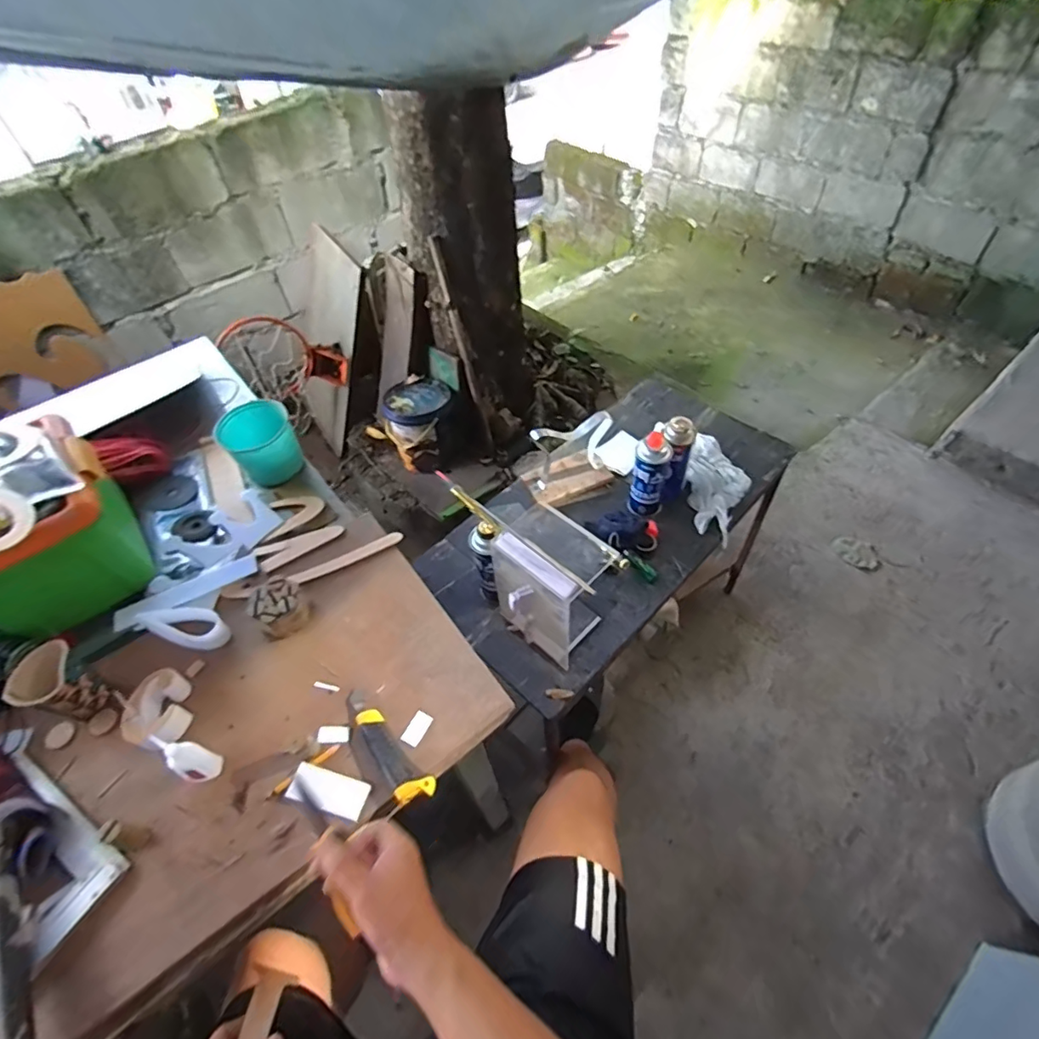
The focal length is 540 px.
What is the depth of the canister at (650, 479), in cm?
103.6
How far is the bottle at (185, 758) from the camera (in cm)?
62.2
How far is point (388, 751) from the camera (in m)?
0.643
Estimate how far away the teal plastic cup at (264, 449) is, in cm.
97.1
